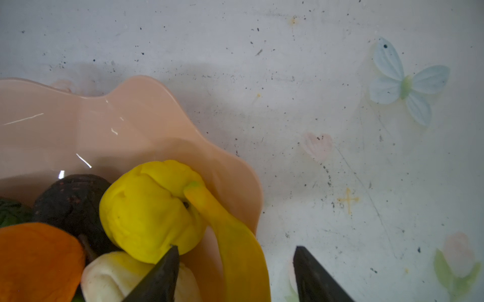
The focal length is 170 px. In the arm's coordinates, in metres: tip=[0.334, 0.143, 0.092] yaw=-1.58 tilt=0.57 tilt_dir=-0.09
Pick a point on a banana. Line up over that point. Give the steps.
Banana: pixel (236, 248)
Where the gripper would land: (234, 253)
Gap right in the picture ≈ 0.001 m
Gap up in the picture ≈ 0.002 m
Picture right, in the arm's axes = (cos(yaw), sin(yaw)) = (cos(-1.58), sin(-1.58)) = (-0.009, -1.000)
Picture up, in the arm's axes = (-sin(yaw), cos(yaw)) = (1.000, -0.009)
Move = gap right × picture right + gap up × picture up = 0.001 × (-0.009, -1.000) + 0.002 × (1.000, -0.009) = (0.002, -0.001) m
New position = tip + move = (0.334, 0.143) + (0.002, -0.001) = (0.336, 0.142) m
Length of the move = √(0.002² + (-0.001)²) = 0.002 m
Lined up before the move (within 0.02 m)? 0.002 < 0.02, so yes
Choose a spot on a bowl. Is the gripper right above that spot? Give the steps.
Bowl: pixel (104, 125)
Where the gripper would land: (234, 253)
Gap right in the picture ≈ -0.106 m
Gap up in the picture ≈ 0.082 m
Picture right, in the arm's axes = (cos(yaw), sin(yaw)) = (cos(-1.58), sin(-1.58)) = (-0.009, -1.000)
Picture up, in the arm's axes = (-sin(yaw), cos(yaw)) = (1.000, -0.009)
Move = gap right × picture right + gap up × picture up = -0.106 × (-0.009, -1.000) + 0.082 × (1.000, -0.009) = (0.083, 0.105) m
New position = tip + move = (0.334, 0.143) + (0.083, 0.105) = (0.417, 0.248) m
Length of the move = √(0.083² + 0.105²) = 0.134 m
Lined up (within 0.02 m)? 0.134 ≥ 0.02, so no
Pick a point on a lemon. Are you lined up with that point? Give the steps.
Lemon: pixel (149, 209)
Where the gripper would land: (234, 253)
Gap right in the picture ≈ -0.048 m
Gap up in the picture ≈ 0.025 m
Picture right, in the arm's axes = (cos(yaw), sin(yaw)) = (cos(-1.58), sin(-1.58)) = (-0.009, -1.000)
Picture up, in the arm's axes = (-sin(yaw), cos(yaw)) = (1.000, -0.009)
Move = gap right × picture right + gap up × picture up = -0.048 × (-0.009, -1.000) + 0.025 × (1.000, -0.009) = (0.025, 0.048) m
New position = tip + move = (0.334, 0.143) + (0.025, 0.048) = (0.359, 0.191) m
Length of the move = √(0.025² + 0.048²) = 0.054 m
Lined up (within 0.02 m)? 0.054 ≥ 0.02, so no
